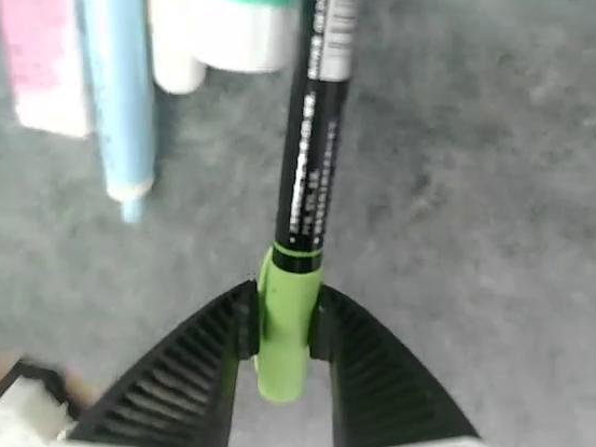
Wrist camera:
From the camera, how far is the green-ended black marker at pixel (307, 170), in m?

about 0.098 m

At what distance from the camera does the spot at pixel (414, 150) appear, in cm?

about 11.5 cm

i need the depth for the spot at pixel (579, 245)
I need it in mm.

about 123 mm

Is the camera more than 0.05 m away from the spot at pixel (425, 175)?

yep

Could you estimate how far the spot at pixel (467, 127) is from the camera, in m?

about 0.110 m

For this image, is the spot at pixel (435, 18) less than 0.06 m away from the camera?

nope

